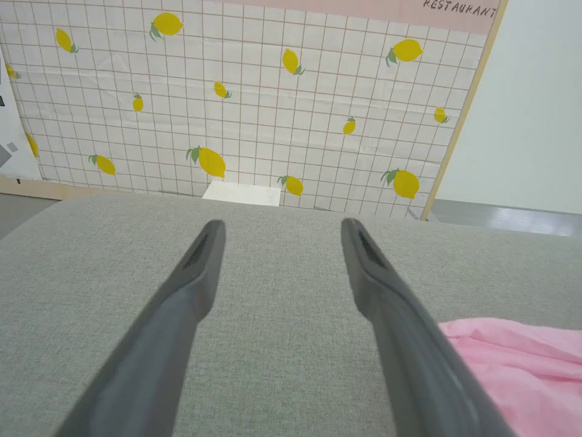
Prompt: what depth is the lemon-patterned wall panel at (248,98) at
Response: 788 millimetres

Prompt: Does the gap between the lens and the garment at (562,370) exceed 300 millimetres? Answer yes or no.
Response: no

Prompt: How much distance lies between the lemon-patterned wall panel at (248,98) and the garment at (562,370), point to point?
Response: 786 millimetres

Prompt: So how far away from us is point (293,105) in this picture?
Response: 800 millimetres

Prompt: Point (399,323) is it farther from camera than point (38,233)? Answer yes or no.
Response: no

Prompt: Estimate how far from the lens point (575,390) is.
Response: 194 millimetres

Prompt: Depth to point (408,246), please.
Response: 357 millimetres

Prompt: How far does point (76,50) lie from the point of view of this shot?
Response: 716 millimetres

